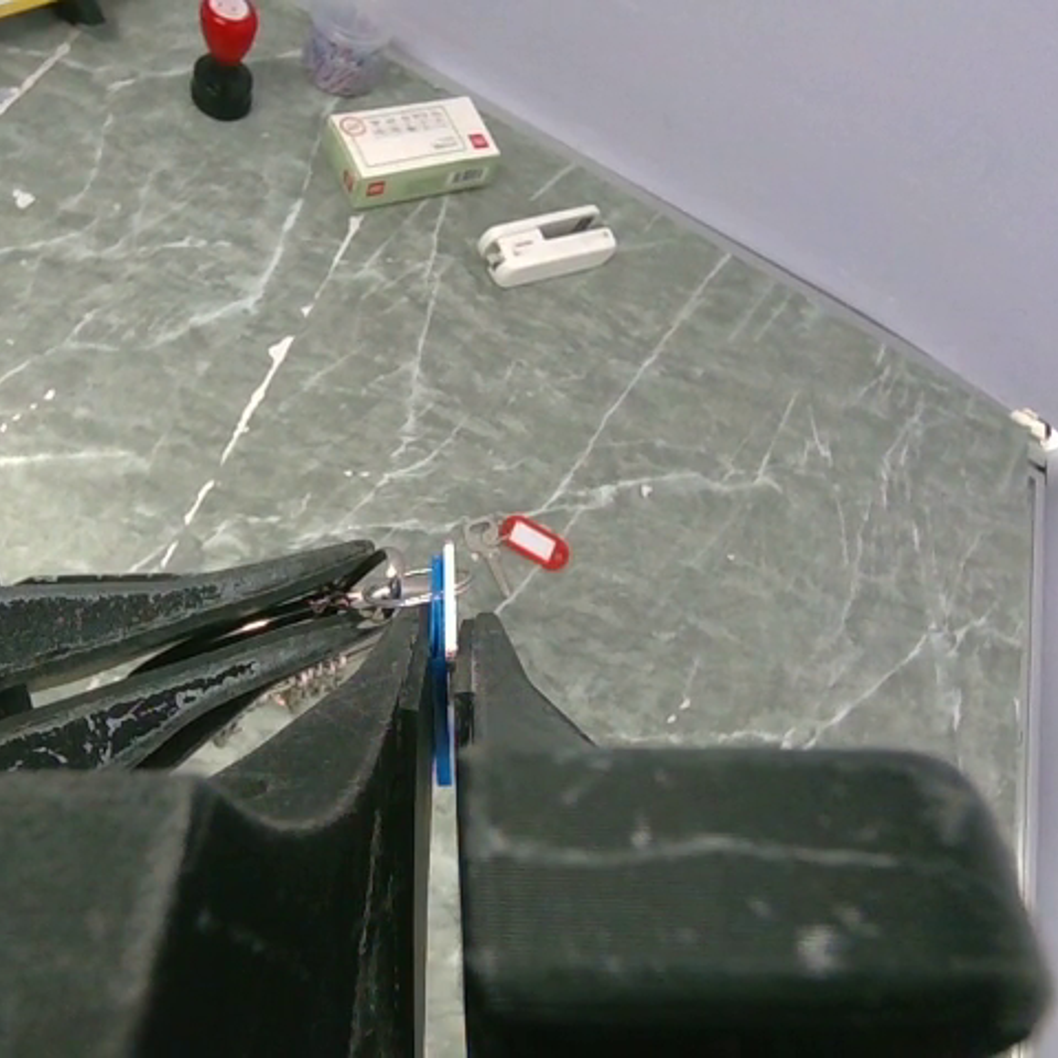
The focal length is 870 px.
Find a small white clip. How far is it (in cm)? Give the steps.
Location: (543, 243)
Opposite edges: (541, 217), (554, 275)
Apparent size = √((554 - 541)² + (275 - 217)²) = 59 px
Real size ≈ 4.3 cm
Depth = focal length · real size / apparent size = 870 · 4.3 / 59 = 63.4 cm
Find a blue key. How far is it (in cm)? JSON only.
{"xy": [437, 640], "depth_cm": 12.8}
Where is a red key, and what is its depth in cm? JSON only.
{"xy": [530, 541], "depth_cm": 55.3}
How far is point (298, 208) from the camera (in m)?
0.590
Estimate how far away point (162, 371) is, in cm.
51.4
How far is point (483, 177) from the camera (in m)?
0.640
